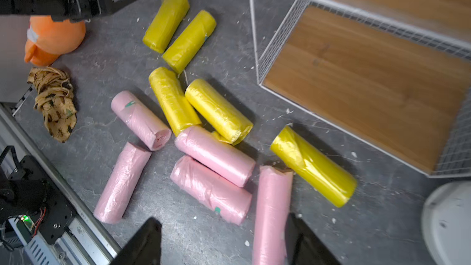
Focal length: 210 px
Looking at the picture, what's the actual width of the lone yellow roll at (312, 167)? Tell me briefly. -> 0.046 m, roughly.
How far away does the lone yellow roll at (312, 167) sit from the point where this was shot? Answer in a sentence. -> It's 0.320 m away.
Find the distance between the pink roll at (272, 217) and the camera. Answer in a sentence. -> That's 0.316 m.
